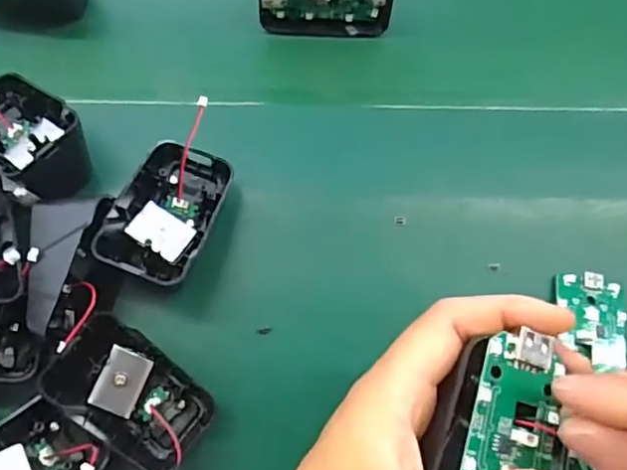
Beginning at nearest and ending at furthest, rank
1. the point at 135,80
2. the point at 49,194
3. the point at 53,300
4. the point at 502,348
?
1. the point at 502,348
2. the point at 53,300
3. the point at 49,194
4. the point at 135,80

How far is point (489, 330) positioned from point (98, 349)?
0.158 meters

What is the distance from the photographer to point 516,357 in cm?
19.7

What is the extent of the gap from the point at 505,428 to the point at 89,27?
11.49 inches

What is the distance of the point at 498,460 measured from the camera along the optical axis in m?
0.189

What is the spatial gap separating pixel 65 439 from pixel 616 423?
220mm

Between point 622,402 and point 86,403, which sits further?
point 86,403

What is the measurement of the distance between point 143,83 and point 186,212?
8.8 cm

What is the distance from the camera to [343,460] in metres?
0.181

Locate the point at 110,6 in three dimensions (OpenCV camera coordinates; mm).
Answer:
(-117, -133, 329)

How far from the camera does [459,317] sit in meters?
0.200

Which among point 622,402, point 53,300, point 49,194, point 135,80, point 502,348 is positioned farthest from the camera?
point 135,80

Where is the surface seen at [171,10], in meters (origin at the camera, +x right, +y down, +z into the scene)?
(-0.083, -0.131, 0.334)

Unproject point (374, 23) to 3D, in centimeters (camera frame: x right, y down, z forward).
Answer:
(3.3, -11.7, 32.4)

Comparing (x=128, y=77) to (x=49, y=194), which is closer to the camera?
(x=49, y=194)

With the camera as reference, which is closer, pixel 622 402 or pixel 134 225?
pixel 622 402

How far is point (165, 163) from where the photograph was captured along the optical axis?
274 millimetres

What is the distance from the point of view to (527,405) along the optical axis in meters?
0.199

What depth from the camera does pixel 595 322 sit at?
281mm

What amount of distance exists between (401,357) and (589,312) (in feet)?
0.432

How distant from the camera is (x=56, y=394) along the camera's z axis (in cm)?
23.3

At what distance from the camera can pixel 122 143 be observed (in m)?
0.303

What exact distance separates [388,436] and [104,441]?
0.131 meters
